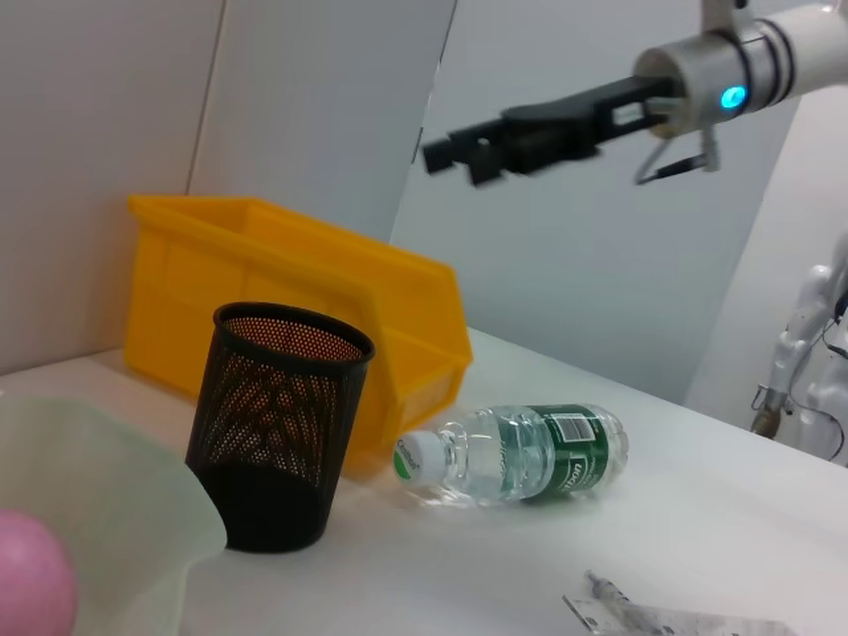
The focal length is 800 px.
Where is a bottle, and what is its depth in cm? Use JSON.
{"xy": [517, 452], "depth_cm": 49.6}
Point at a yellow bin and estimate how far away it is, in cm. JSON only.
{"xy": [192, 285], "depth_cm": 52.2}
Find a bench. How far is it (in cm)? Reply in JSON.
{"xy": [741, 529], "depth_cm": 58.8}
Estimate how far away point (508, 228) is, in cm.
96.0
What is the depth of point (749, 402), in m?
2.538
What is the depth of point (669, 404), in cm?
84.7
